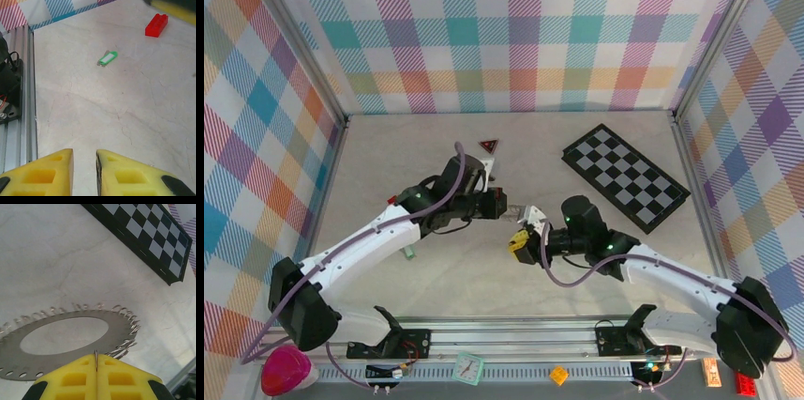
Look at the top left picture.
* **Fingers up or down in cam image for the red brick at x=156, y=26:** Up.
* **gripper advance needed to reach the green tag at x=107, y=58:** 33.4 cm.
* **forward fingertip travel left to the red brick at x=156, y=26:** 36.7 cm.
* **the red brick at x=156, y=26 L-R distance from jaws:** Right 16.9 cm.
